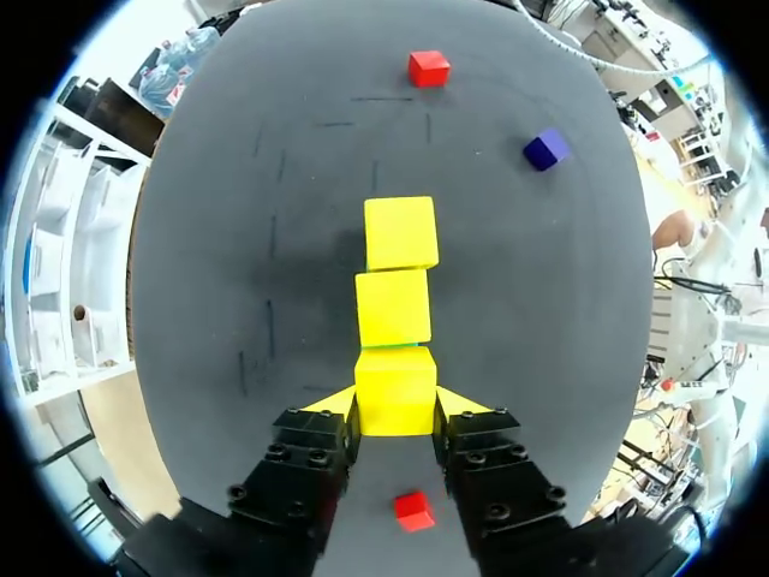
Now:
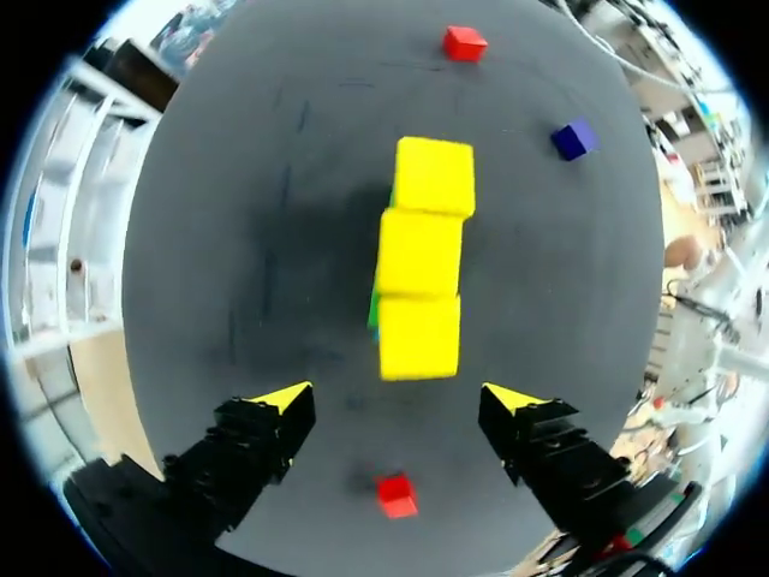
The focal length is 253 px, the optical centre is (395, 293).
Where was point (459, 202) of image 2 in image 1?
[424, 255]
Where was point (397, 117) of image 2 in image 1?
[371, 154]
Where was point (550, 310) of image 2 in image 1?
[536, 321]
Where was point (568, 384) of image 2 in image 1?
[563, 386]
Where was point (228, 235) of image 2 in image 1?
[228, 284]
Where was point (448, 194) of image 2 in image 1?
[413, 249]
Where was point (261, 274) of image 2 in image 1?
[263, 319]
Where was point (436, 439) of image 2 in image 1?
hidden
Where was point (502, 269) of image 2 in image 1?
[484, 290]
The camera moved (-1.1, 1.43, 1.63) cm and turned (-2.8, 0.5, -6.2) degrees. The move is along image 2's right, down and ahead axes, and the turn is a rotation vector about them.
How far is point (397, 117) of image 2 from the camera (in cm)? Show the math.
Same point in image 1: (371, 154)
Lens distortion: too large to triangulate
Depth ≈ 17.0 cm
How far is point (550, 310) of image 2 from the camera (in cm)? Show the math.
Same point in image 1: (536, 321)
Lens distortion: too large to triangulate
Depth ≈ 19.0 cm
